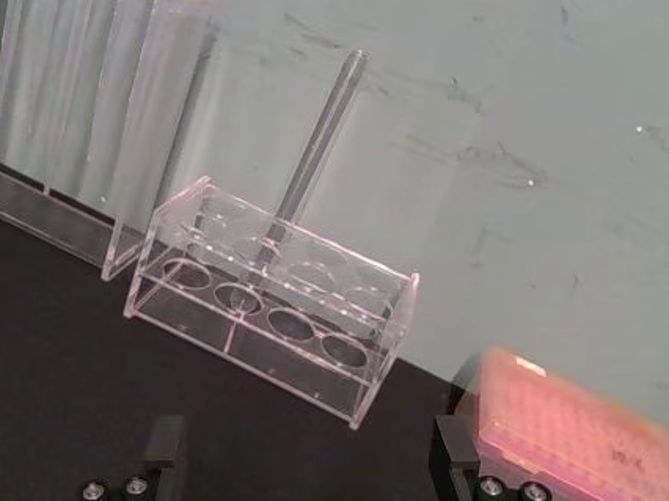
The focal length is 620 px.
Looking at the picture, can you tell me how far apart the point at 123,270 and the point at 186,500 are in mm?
172

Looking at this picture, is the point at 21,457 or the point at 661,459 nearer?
the point at 21,457

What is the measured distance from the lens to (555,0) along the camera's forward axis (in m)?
0.34

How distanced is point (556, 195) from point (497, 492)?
0.877 feet

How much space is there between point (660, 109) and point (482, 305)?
15.3cm

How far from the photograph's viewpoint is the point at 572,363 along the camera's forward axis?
415 mm

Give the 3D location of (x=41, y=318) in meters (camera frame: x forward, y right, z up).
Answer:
(0.330, -0.162, -0.038)

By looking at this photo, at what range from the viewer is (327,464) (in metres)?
0.33

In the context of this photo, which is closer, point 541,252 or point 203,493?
point 203,493

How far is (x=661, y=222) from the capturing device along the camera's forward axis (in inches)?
14.57

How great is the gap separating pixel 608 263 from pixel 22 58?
1.343 ft

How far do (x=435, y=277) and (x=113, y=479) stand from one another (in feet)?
0.77

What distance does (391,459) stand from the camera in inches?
13.87

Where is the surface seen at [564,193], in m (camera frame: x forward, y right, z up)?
(0.376, 0.135, 0.033)

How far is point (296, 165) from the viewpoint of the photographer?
1.327 ft

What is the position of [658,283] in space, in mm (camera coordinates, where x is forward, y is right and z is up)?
(384, 192, -19)

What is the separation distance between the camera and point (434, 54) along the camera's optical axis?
1.183ft

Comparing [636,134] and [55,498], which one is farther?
[636,134]

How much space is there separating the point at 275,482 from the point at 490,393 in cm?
13.1

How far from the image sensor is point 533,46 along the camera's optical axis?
1.143ft

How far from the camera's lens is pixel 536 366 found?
39.5cm
